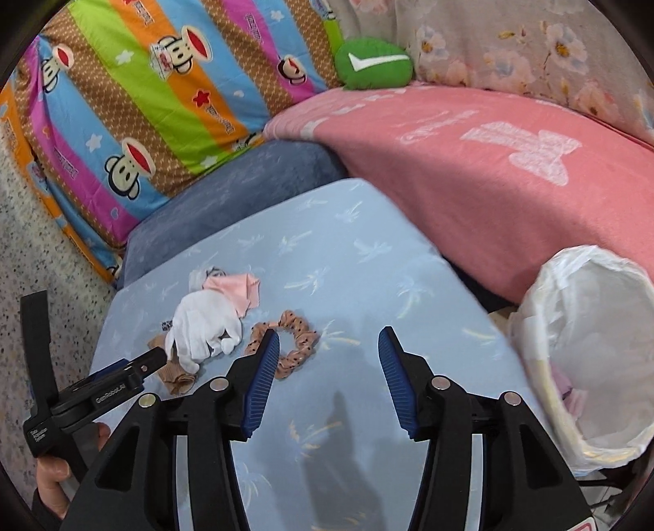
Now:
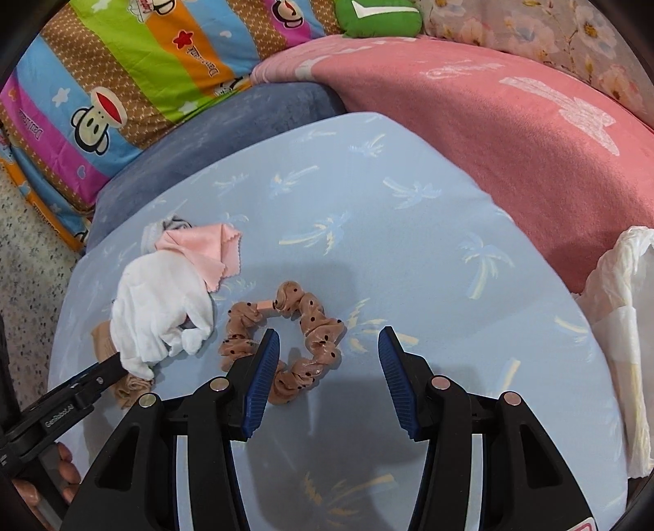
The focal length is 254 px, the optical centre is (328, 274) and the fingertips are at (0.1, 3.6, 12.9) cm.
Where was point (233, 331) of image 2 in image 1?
[254, 338]
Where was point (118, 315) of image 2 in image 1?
[177, 327]
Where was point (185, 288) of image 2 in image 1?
[223, 314]
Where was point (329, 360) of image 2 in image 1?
[307, 352]
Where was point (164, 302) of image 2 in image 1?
[209, 321]
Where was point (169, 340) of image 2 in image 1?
[213, 345]
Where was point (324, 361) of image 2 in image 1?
[304, 352]
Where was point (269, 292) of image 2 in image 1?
[276, 316]
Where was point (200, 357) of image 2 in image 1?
[232, 357]
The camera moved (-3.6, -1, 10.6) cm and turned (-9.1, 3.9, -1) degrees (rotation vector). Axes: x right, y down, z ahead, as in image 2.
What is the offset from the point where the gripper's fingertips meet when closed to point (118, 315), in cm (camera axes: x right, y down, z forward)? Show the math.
Same point in image 1: (177, 327)
Lens distortion: too large to triangulate
Depth ≈ 13.9 cm
Right of the camera ≈ -15.7 cm
Down from the camera ≈ 3.0 cm
Offset = (right, down, depth) - fingertips = (-15.7, 3.0, 13.9) - (0.1, 3.6, 12.9) = (-15.8, -0.6, 1.0) cm
Would closing now pinch that exact spot? no
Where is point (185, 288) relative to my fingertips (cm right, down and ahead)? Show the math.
Same point in image 1: (223, 314)
Lens distortion: too large to triangulate
Depth ≈ 16.8 cm
Right of the camera ≈ -10.7 cm
Down from the camera ≈ 1.1 cm
Offset = (right, down, depth) - fingertips = (-10.7, 1.1, 16.8) - (0.1, 3.6, 12.9) = (-10.8, -2.5, 3.9) cm
Would closing now pinch that exact spot? no
